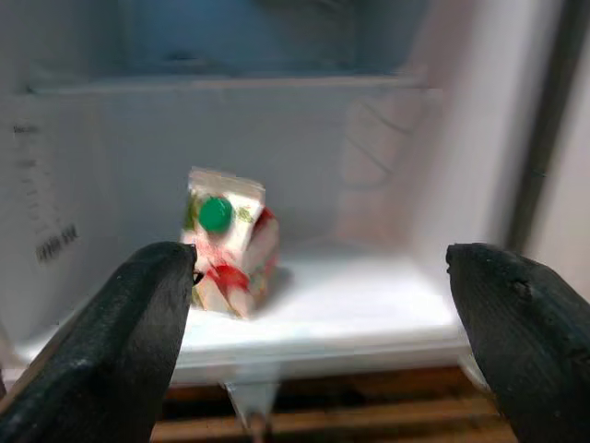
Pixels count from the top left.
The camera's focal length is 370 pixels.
Q1. What's the camera's distance to the point at (408, 221)? Roughly is fine.
A1. roughly 39 cm

Q2. Which of these two is further from the camera: the point at (410, 256), the point at (169, 245)?
A2. the point at (410, 256)

Q3. Which object, the point at (531, 359) or the point at (395, 316), has more distance to the camera?
A3. the point at (395, 316)

Q4. Please verify whether the lens is less than 10 cm from the point at (526, 137).
A4. nope

Q5. If I drew a straight line from the point at (410, 256) to the point at (408, 221), how long would it be? Roughly is fine.
A5. roughly 4 cm

Q6. Compute the norm of the vector from the point at (477, 225) to the point at (395, 316). Roughly is fine.
A6. roughly 10 cm

Q7. How far is the point at (477, 225) from where the picture was taken? Roughly is fine.
A7. roughly 27 cm

